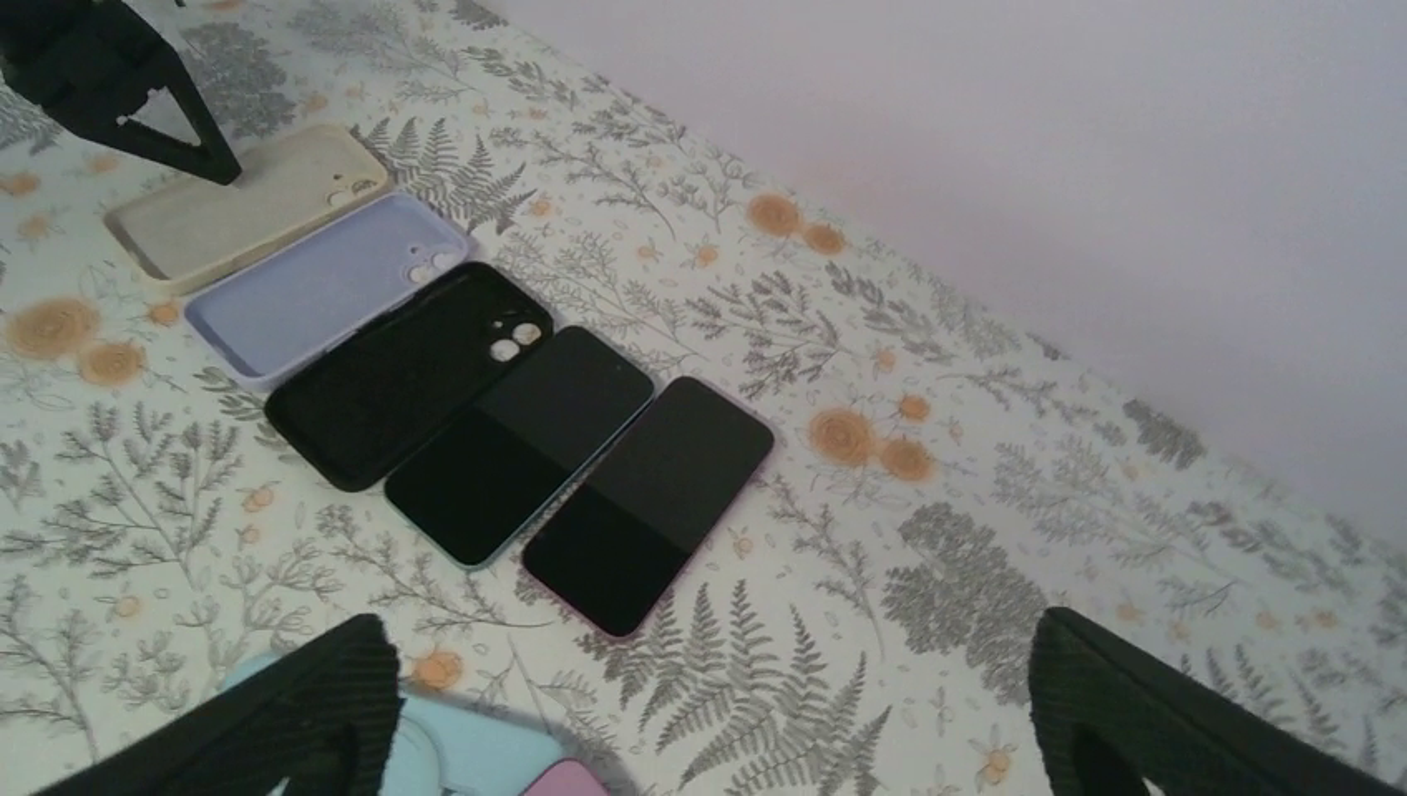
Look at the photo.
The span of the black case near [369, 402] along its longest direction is 15 cm.
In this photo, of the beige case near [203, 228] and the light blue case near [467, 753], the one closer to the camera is the light blue case.
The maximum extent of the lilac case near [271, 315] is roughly 15 cm.
